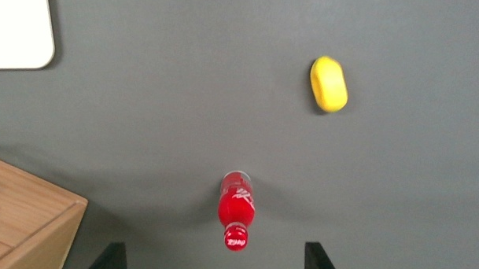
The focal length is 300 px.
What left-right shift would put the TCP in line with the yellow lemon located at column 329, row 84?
right 0.153 meters
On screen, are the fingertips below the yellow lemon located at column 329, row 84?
yes
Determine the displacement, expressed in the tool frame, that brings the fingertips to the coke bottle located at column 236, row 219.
right 0.016 meters, down 0.075 meters and forward 0.234 meters
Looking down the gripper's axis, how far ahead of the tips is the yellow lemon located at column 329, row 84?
0.308 meters
